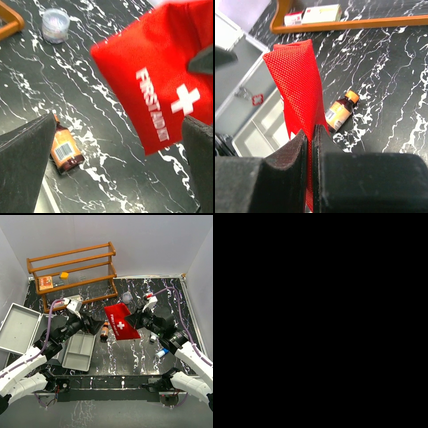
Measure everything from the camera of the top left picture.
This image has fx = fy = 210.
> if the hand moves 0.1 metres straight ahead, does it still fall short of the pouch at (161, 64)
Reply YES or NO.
NO
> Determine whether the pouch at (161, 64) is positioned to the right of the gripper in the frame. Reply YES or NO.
YES
